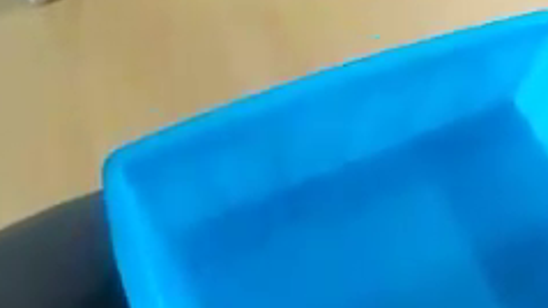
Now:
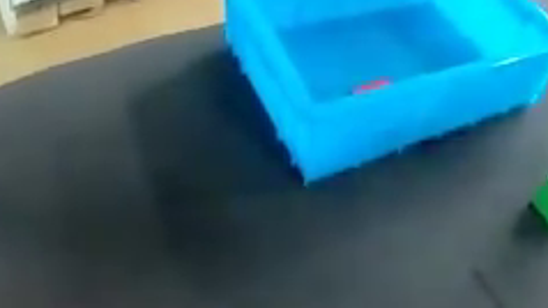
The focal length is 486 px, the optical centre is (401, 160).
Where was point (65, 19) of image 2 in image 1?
out of view
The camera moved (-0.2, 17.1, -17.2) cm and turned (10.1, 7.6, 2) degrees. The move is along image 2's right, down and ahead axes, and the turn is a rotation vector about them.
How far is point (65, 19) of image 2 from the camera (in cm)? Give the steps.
In image 1: out of view, so can't triangulate
Depth ≈ 136.2 cm
